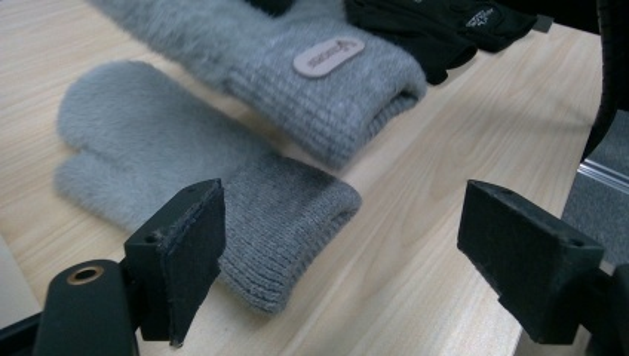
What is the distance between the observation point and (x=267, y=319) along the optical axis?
6.15 inches

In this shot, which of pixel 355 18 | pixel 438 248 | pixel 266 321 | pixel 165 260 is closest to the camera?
pixel 165 260

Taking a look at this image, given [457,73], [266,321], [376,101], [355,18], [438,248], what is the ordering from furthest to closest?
[355,18], [457,73], [438,248], [266,321], [376,101]

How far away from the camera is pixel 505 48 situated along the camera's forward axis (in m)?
0.344

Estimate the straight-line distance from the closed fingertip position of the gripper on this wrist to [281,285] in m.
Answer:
0.052

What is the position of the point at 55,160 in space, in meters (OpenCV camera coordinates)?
(-0.176, -0.012, 0.216)

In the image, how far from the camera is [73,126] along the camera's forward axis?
0.690 feet

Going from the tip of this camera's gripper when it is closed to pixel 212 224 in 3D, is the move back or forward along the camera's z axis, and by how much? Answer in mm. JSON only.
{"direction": "back", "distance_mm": 32}

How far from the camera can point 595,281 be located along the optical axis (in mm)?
65

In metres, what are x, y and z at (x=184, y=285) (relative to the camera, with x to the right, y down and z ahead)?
(-0.028, 0.023, 0.068)

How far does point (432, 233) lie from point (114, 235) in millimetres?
184

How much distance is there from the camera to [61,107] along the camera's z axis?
218 mm

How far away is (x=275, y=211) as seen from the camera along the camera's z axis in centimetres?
15.8

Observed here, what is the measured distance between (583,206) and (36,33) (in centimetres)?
134.8

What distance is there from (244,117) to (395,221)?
140 millimetres

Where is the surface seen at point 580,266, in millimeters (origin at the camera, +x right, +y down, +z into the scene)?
(54, 18, 65)

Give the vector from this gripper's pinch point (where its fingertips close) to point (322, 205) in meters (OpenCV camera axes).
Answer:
(-0.006, 0.006, 0.048)

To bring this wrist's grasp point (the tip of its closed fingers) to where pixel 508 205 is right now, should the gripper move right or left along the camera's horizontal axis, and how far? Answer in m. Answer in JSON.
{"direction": "right", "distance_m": 0.038}

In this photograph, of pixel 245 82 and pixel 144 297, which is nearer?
pixel 144 297

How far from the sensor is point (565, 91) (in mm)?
296

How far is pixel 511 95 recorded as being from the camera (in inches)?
11.35

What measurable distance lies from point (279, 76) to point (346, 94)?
2.7 cm

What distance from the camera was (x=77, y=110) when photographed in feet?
0.703

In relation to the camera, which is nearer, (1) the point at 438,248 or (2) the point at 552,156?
(1) the point at 438,248

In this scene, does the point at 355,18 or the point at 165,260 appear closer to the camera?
the point at 165,260

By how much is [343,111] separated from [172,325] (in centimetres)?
8.7

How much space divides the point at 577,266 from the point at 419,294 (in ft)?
0.364
